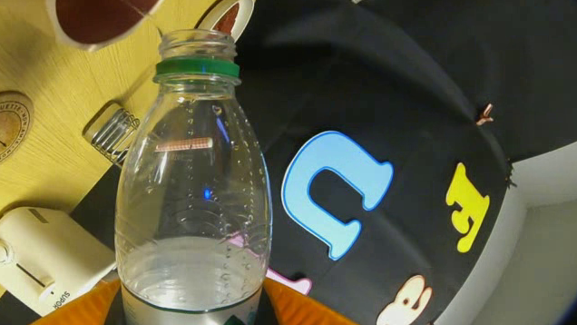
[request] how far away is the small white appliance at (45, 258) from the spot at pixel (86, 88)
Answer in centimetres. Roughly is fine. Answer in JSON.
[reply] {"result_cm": 24}
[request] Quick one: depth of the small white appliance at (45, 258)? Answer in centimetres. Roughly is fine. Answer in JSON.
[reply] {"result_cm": 24}
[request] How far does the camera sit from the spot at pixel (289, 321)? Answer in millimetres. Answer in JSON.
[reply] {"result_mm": 102}
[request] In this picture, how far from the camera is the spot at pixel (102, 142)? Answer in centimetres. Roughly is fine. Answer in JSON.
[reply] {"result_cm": 35}
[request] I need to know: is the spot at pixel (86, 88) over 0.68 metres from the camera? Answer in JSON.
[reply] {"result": false}
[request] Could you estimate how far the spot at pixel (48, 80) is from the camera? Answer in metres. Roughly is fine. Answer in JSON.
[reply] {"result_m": 0.21}
